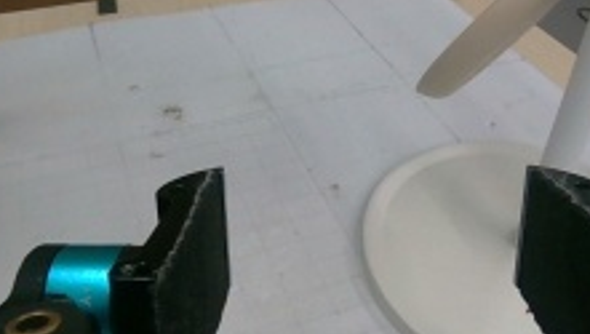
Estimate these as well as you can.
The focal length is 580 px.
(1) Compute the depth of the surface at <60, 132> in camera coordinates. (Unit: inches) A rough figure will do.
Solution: 18 in.
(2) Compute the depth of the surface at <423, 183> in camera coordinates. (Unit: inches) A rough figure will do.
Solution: 16 in.
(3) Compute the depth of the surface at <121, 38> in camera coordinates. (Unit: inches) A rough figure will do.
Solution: 23 in.
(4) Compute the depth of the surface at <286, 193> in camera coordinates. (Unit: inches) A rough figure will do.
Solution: 16 in.
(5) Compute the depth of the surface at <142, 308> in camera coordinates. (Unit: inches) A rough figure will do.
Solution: 3 in.
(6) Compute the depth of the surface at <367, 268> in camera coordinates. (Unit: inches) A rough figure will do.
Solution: 14 in.
